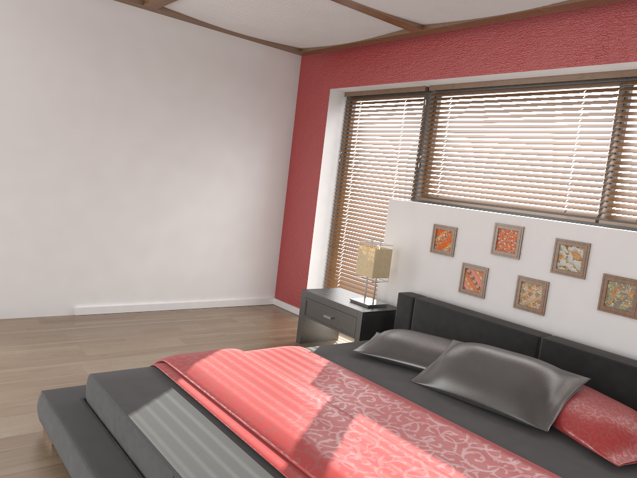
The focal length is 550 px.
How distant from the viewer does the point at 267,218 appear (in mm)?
5349

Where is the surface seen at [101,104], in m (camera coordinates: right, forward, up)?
(-1.67, 4.24, 1.04)

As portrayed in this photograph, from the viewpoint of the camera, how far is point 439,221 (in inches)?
151

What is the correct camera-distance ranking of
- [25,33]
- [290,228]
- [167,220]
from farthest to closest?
[290,228] > [167,220] > [25,33]

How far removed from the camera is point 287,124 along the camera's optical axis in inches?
210

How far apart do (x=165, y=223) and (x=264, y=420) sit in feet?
9.78

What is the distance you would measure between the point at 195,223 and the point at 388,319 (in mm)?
1984

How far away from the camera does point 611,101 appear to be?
10.6 feet

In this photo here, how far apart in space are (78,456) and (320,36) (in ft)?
10.6

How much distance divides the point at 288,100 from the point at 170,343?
258 cm

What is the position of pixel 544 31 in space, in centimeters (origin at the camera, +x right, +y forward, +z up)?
(138, 337, 127)

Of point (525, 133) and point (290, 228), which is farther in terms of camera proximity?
point (290, 228)

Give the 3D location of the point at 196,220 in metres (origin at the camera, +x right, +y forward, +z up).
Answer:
(-1.08, 4.89, 0.17)

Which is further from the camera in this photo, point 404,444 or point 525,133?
point 525,133

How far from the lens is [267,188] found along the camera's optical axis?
17.4ft

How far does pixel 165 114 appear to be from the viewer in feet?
15.0

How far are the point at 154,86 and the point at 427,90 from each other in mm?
2187

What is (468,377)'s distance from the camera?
264 cm

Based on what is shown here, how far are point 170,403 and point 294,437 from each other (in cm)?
59

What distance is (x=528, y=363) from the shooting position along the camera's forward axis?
2.59 meters

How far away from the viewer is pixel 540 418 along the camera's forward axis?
2.37m

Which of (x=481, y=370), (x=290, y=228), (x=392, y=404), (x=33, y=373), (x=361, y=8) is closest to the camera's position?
(x=392, y=404)

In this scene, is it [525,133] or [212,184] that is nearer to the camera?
[525,133]
